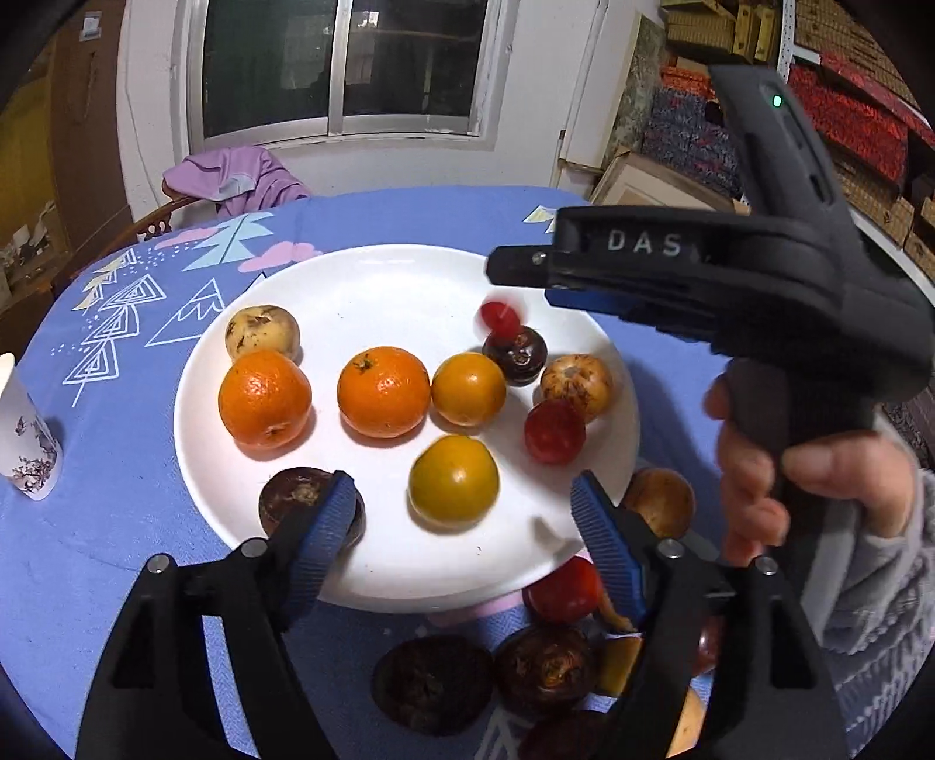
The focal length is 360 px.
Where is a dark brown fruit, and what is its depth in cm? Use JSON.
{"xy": [292, 496], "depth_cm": 12.2}
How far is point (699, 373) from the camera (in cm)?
27.0
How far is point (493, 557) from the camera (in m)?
0.134
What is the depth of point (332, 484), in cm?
10.4
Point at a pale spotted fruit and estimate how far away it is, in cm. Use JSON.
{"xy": [261, 332], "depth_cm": 17.0}
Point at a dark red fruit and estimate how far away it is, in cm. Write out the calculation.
Pixel: (554, 431)
Opposite edges: (555, 399), (555, 465)
Span in the image = 465 - 399 = 66 px
Real span ≈ 3.2 cm
Distance = focal length × real span / span in the image = 360 × 3.2 / 66 = 17.5 cm
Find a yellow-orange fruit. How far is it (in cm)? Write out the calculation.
Pixel: (453, 480)
Opposite edges: (418, 517), (489, 452)
Span in the image = √((489 - 418)² + (517 - 452)²) = 96 px
Real span ≈ 3.8 cm
Distance = focal length × real span / span in the image = 360 × 3.8 / 96 = 14.2 cm
